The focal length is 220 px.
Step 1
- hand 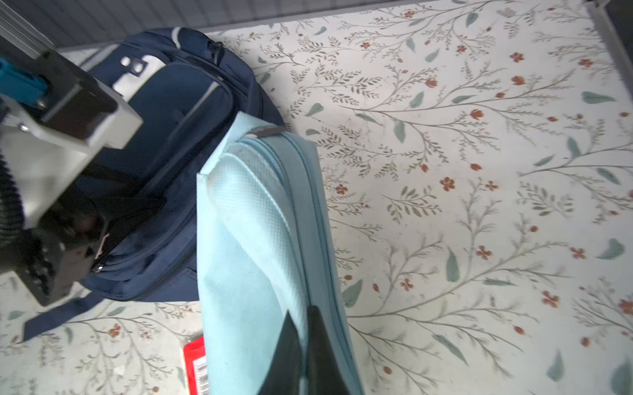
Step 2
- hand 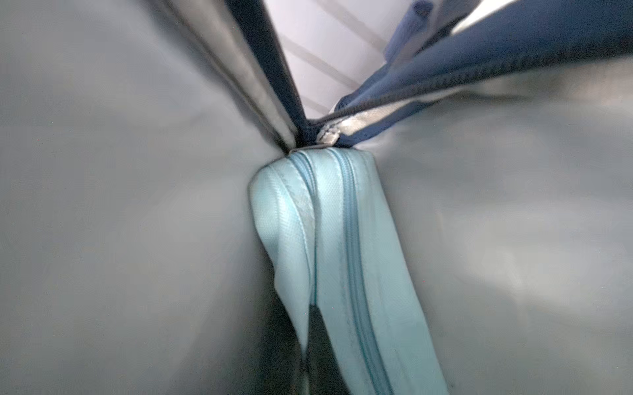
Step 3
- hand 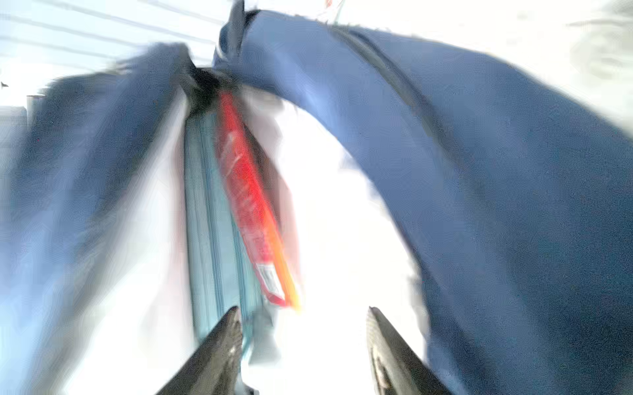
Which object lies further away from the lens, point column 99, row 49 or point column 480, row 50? point column 99, row 49
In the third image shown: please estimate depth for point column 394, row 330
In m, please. 0.076
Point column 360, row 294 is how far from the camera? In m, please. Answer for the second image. 0.109
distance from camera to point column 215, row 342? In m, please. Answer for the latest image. 0.072
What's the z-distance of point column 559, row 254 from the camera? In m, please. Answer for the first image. 0.225
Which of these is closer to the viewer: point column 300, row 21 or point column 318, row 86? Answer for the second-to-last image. point column 300, row 21
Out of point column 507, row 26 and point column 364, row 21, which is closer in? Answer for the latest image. point column 507, row 26
